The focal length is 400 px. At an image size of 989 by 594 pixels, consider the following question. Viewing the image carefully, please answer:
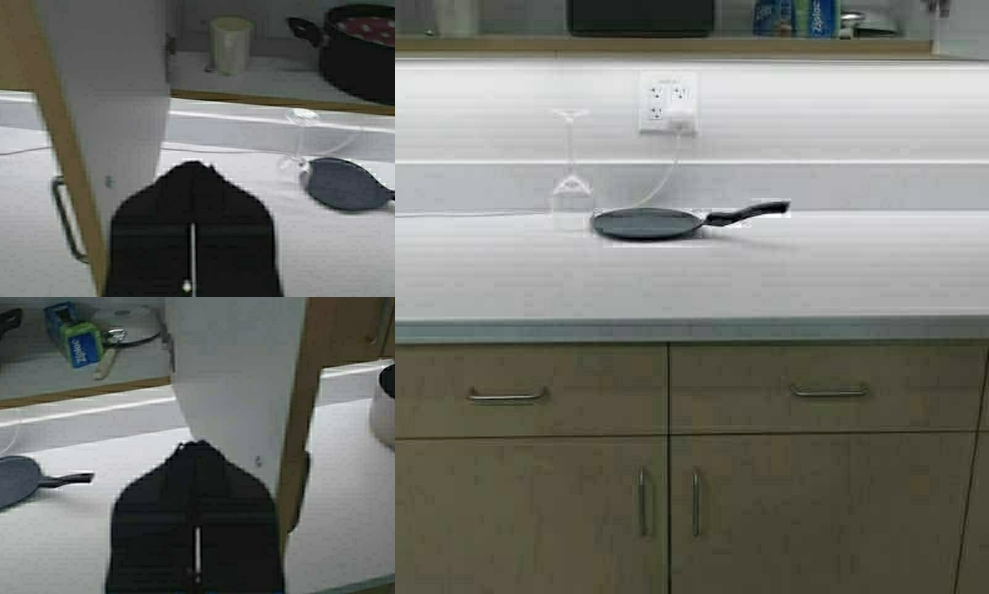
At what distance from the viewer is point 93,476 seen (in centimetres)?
87.7

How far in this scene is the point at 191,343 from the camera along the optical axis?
1.572 feet

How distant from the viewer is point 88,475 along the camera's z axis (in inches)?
34.62

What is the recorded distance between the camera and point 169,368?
64.9cm

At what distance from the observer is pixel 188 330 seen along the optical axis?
48.3 centimetres

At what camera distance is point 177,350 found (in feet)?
1.860

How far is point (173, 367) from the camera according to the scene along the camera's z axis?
24.08 inches

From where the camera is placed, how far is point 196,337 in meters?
0.444

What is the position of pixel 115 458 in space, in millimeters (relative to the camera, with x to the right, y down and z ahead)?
(-201, 33, 1000)

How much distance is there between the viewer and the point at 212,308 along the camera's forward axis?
1.234 ft
